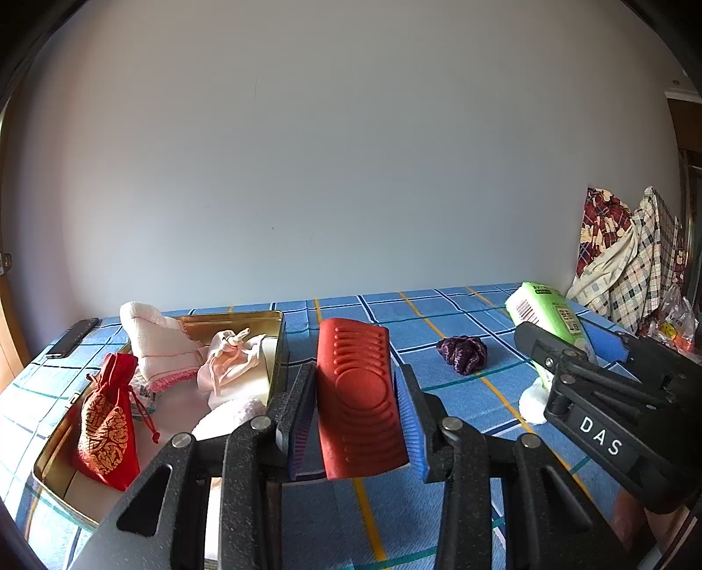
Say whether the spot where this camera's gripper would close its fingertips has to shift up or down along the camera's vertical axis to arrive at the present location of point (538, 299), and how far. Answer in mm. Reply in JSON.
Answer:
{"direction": "up", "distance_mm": 36}

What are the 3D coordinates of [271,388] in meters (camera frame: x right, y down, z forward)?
(-0.068, 0.074, 0.213)

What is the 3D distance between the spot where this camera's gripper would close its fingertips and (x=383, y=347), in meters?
0.020

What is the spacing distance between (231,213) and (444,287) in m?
0.467

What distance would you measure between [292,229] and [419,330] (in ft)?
0.925

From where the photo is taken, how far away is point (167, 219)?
404 millimetres

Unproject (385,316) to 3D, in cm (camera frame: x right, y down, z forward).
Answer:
(5.7, 2.7, 45.4)

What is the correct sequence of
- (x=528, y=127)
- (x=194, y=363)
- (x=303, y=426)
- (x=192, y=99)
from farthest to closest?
(x=528, y=127) → (x=192, y=99) → (x=194, y=363) → (x=303, y=426)

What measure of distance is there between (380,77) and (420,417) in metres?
0.559

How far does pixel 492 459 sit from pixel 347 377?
0.071 meters

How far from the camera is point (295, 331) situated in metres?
0.415

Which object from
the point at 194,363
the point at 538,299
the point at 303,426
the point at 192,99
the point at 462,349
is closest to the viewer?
the point at 303,426

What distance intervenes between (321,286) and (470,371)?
0.330 m

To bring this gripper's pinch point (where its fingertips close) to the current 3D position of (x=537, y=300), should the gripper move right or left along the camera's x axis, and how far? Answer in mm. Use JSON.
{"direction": "right", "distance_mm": 105}

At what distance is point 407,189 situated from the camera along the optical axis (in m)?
0.484

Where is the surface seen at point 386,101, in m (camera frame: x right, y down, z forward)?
(0.066, -0.379, 0.408)

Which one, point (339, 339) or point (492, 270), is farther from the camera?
point (492, 270)

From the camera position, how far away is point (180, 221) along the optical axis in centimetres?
41.3

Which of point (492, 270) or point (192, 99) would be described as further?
point (492, 270)

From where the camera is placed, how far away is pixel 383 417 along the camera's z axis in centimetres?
10.5

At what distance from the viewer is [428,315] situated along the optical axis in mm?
450

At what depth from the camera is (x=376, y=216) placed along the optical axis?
19.43 inches

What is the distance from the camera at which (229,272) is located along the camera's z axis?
47.2 centimetres

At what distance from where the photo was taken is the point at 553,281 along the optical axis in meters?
0.655

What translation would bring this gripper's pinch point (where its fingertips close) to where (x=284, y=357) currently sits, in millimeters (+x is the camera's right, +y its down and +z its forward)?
(-76, 29, 163)

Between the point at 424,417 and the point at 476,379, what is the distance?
233mm

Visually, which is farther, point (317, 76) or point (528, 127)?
point (528, 127)
